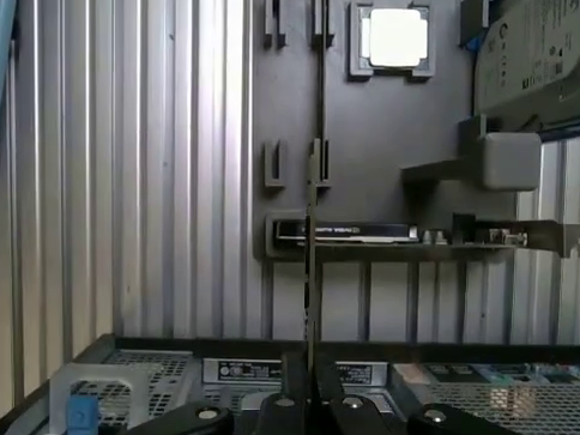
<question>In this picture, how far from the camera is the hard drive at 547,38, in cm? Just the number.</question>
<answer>28.6</answer>
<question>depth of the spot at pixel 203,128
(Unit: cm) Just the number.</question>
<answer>37.0</answer>
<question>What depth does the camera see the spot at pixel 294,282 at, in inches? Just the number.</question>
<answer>14.9</answer>
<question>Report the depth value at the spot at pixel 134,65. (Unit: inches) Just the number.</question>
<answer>14.4</answer>
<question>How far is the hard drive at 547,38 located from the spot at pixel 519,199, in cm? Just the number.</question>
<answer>14.3</answer>
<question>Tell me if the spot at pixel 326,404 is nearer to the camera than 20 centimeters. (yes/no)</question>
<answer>Yes</answer>
